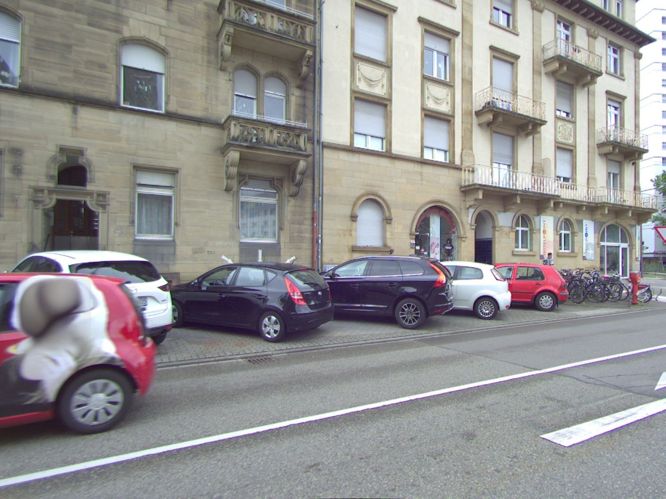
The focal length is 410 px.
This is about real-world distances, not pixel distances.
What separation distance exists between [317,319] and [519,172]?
1642 centimetres

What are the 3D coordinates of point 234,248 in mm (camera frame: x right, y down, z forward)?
(-3261, -14, 13851)

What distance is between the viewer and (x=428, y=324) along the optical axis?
9.84 m

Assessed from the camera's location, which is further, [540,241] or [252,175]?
[540,241]

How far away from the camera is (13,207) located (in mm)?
11294

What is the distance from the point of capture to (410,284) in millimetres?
9489

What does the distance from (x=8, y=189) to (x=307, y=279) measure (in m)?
8.37

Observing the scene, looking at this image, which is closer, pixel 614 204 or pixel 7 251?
pixel 7 251

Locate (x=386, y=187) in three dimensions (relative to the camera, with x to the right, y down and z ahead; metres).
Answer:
(2.21, -2.44, 16.66)

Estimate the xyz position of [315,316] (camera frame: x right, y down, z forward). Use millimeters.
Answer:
(-344, 1322, 8404)

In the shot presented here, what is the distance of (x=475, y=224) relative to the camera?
2057 cm

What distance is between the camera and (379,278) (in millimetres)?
9927

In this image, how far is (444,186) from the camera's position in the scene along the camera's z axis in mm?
18118

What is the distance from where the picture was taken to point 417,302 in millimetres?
9485

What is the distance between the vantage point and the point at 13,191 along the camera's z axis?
11.3m

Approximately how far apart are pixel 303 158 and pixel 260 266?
3.96 metres

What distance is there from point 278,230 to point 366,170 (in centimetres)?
437

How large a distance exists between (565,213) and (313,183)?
608 inches

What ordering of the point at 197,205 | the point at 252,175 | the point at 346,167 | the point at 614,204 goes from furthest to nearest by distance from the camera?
the point at 614,204, the point at 346,167, the point at 252,175, the point at 197,205

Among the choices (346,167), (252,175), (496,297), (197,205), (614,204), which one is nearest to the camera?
(496,297)

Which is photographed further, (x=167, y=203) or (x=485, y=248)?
(x=485, y=248)

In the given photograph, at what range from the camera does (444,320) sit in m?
10.2

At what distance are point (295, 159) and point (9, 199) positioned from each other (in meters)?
7.83
